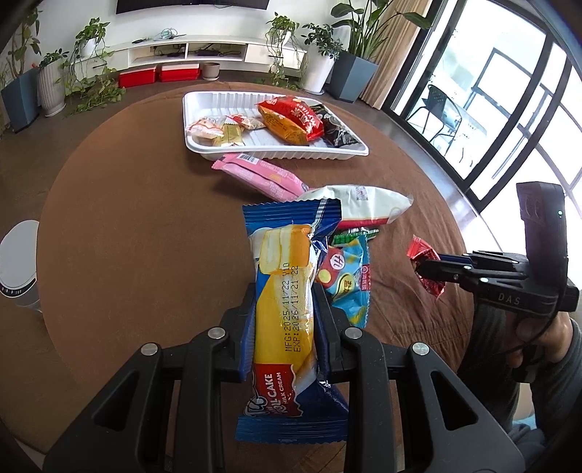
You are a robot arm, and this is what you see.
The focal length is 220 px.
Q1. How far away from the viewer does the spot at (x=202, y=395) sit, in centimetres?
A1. 4.8 centimetres

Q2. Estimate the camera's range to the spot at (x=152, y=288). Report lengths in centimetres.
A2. 17.3 centimetres

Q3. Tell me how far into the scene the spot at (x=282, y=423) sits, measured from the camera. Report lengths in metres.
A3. 0.072 metres

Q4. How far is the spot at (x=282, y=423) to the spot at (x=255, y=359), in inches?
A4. 1.3 inches

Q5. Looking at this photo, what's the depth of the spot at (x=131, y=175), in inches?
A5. 9.3 inches

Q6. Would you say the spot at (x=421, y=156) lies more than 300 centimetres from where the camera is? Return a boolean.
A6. false

